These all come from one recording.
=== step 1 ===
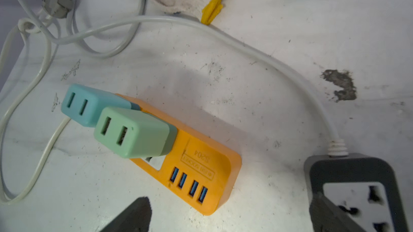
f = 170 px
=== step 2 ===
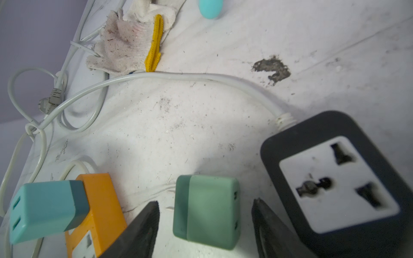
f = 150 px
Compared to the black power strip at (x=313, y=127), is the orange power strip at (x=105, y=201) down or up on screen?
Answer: down
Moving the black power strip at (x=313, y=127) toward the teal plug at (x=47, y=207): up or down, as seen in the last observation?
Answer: down
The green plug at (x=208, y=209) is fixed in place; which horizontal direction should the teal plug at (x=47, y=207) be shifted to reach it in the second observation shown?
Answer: right
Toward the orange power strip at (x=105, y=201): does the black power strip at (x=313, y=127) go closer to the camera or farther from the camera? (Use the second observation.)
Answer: farther
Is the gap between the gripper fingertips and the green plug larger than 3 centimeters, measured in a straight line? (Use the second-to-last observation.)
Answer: Yep.
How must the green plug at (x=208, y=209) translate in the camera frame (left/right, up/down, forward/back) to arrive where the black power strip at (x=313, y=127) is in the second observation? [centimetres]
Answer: right by 5.7, then up by 5.3, then back by 2.1
